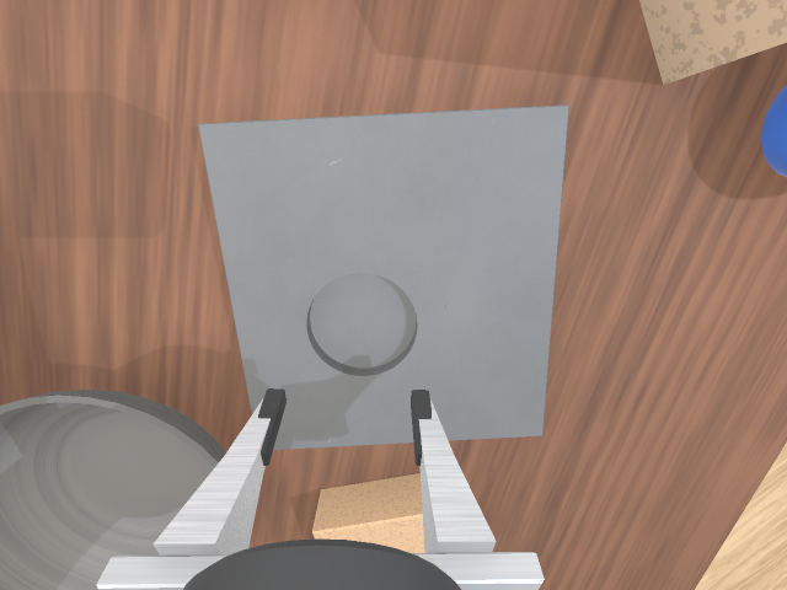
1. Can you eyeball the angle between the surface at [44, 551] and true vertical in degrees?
40 deg
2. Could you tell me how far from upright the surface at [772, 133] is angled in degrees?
17 deg
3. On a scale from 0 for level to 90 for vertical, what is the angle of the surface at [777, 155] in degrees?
74 deg
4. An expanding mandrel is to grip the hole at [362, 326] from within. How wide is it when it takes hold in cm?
5 centimeters
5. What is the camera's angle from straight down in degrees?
17 deg
